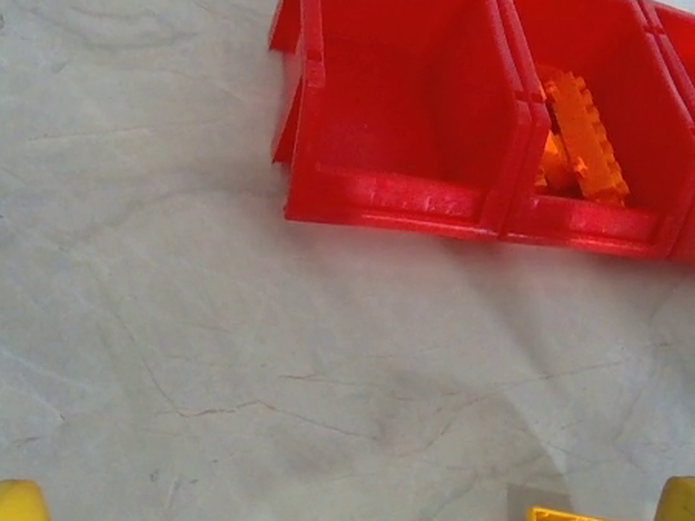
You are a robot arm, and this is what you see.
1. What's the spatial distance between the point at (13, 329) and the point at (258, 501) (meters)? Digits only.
0.128
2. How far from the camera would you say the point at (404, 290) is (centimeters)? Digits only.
33.2
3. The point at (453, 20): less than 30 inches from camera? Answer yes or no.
Yes.
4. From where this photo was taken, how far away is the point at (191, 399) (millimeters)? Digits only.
266
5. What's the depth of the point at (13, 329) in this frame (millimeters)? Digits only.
256
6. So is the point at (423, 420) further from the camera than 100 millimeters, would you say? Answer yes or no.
Yes.
